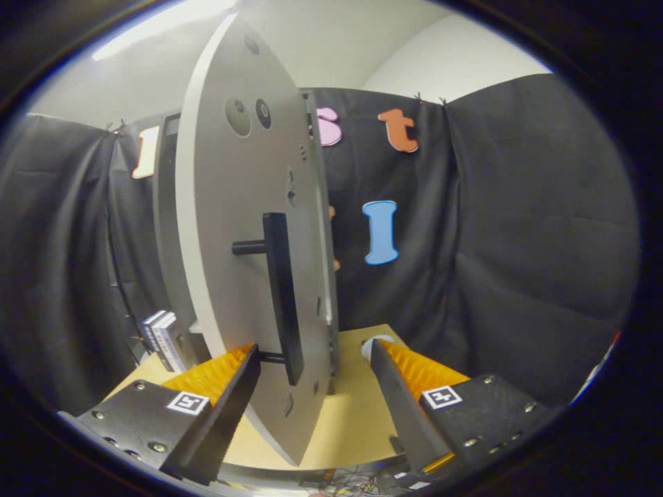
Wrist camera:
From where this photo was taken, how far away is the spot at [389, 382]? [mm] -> That's 106 millimetres.
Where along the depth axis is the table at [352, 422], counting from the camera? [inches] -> Somewhere near 16.9 inches.
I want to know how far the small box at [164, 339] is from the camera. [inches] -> Roughly 22.1 inches.
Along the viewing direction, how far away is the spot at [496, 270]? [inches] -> Roughly 30.9 inches.
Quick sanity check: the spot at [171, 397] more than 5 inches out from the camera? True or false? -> False.
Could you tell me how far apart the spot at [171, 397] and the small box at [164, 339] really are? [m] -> It's about 0.767 metres.
